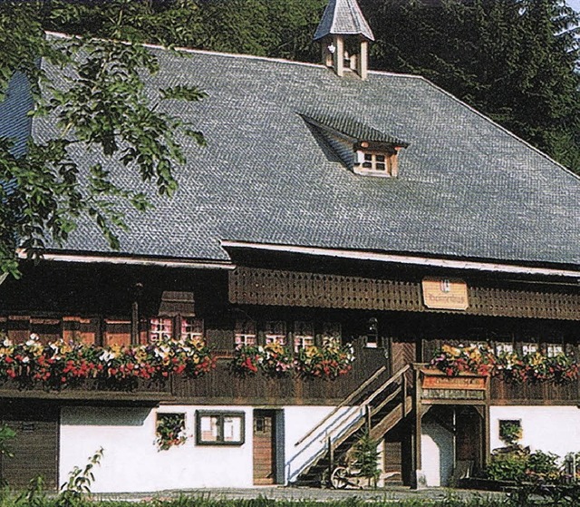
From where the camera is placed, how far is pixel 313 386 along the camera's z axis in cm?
3000

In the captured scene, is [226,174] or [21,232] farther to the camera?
[226,174]

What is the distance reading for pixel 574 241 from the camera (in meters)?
33.8

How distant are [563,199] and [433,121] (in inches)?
173

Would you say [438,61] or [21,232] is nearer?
[21,232]

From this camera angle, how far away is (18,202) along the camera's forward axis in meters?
15.5

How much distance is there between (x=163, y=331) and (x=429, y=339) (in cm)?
687

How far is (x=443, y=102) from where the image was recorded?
39.7 m

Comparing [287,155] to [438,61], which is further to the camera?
[438,61]

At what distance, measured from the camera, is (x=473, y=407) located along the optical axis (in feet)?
102

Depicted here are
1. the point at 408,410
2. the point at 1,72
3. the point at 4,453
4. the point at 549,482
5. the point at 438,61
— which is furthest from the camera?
the point at 438,61

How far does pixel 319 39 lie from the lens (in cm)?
4069

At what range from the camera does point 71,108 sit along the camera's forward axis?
53.5 feet

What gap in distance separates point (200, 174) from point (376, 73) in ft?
34.8

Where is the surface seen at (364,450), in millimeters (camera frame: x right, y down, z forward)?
(1568, 4124, 28750)

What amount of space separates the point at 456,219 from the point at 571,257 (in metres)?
2.89

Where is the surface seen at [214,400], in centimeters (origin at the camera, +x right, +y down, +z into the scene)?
(-158, 307, 2870)

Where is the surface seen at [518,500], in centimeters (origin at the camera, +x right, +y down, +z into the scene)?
(263, 284, 1577)

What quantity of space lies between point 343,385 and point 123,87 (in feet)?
52.7

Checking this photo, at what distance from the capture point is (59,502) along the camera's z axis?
41.3ft

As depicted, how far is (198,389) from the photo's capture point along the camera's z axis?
28.6 m

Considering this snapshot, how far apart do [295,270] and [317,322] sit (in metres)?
1.73

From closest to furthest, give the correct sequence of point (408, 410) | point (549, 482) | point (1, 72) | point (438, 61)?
point (1, 72), point (549, 482), point (408, 410), point (438, 61)
